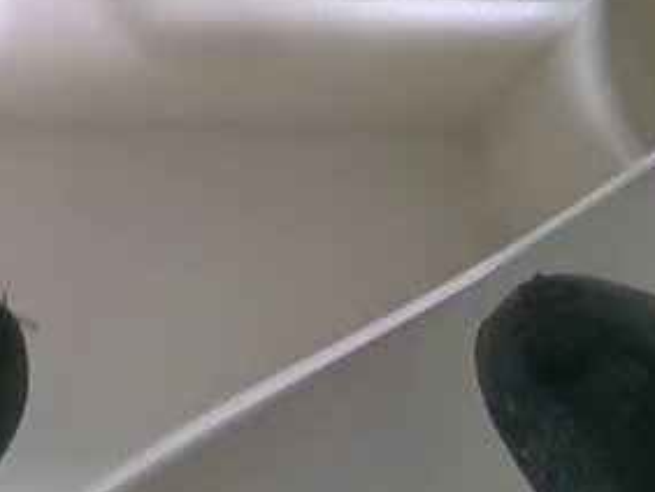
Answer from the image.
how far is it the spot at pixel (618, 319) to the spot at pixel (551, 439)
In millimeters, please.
14 mm
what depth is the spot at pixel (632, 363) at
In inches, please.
3.2 in
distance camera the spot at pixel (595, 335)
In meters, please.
0.088 m
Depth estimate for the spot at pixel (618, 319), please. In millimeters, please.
87 mm
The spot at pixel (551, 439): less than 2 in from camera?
no
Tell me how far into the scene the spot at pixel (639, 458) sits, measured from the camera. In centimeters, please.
7.8 cm
